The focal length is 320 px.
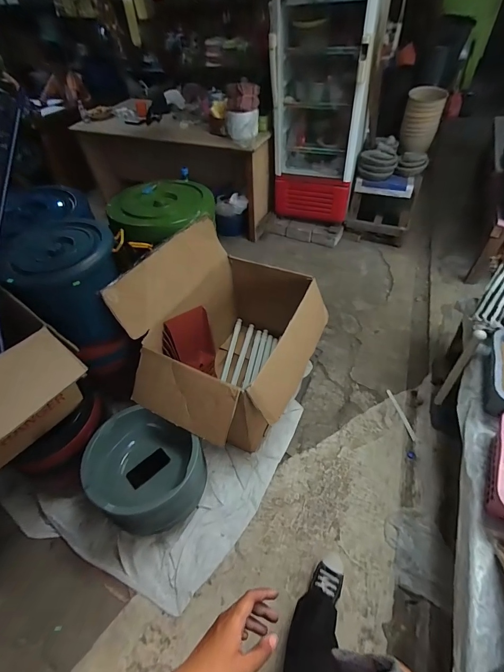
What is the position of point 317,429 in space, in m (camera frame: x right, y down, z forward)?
(0.304, 0.430, 1.495)

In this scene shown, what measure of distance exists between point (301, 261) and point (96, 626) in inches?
83.32

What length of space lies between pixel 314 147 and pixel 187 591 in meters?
2.409

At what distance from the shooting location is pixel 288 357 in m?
1.218

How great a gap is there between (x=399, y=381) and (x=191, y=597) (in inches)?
50.68

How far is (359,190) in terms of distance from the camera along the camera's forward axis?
221.6 centimetres

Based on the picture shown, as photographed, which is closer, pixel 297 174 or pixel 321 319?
pixel 321 319

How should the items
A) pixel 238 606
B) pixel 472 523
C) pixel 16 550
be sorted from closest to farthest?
pixel 238 606
pixel 472 523
pixel 16 550

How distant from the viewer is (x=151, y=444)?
3.953 ft

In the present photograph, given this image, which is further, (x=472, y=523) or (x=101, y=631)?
(x=101, y=631)

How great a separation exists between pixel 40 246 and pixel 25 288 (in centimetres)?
32.2

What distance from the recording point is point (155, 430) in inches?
47.56

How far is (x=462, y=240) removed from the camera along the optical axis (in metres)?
2.291

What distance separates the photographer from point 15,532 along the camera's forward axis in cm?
118.0

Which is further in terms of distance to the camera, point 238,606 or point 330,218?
point 330,218

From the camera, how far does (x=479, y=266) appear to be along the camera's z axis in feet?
6.322

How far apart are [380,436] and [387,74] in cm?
238.3

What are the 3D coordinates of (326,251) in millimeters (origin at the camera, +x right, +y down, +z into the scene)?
(534, -606, 2312)

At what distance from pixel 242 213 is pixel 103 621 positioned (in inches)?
86.76

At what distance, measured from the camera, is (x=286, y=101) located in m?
1.962

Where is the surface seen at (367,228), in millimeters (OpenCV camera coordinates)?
(860, -804, 2420)

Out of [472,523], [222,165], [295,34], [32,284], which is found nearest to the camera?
[472,523]

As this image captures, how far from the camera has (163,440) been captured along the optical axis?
47.72 inches
